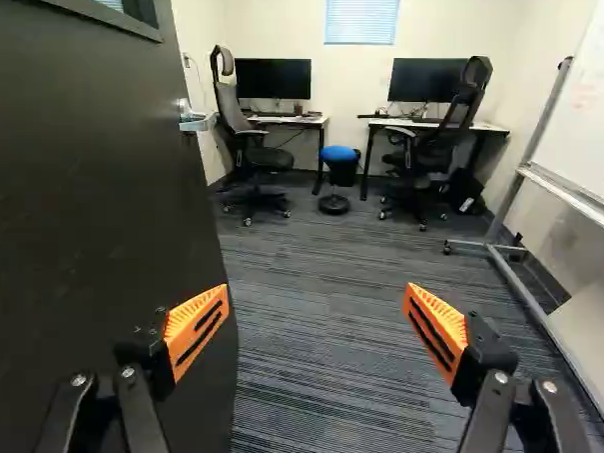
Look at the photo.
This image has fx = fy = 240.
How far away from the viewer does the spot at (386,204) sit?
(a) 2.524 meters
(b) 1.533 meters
a
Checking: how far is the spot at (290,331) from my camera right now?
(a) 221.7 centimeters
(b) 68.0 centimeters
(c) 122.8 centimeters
c
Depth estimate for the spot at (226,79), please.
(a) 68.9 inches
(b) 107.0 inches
b
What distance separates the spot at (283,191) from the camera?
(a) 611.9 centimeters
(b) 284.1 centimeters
b
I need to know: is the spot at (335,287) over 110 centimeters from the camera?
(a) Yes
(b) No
a
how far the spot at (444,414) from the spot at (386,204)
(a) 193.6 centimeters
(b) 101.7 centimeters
a
